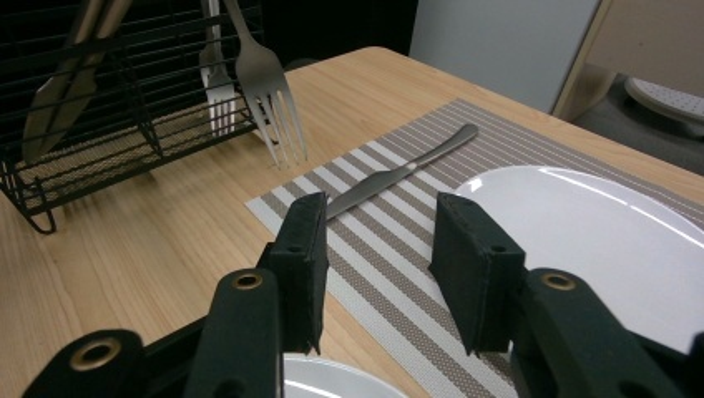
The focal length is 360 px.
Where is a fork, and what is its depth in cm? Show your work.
Location: (258, 65)
Opposite edges: (242, 87), (283, 73)
Apparent size = √((283 - 242)² + (87 - 73)²) = 43 px
Actual size ≈ 2.2 cm
Depth = focal length · actual size / apparent size = 360 · 2.2 / 43 = 18.4 cm
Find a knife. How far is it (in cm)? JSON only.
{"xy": [382, 178], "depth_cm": 32.1}
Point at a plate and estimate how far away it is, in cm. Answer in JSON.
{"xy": [593, 229], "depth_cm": 28.0}
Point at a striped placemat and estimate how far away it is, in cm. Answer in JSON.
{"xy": [382, 286], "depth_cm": 24.4}
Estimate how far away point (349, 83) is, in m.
0.472
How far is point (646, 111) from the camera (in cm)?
162.8
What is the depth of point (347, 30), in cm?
150.9
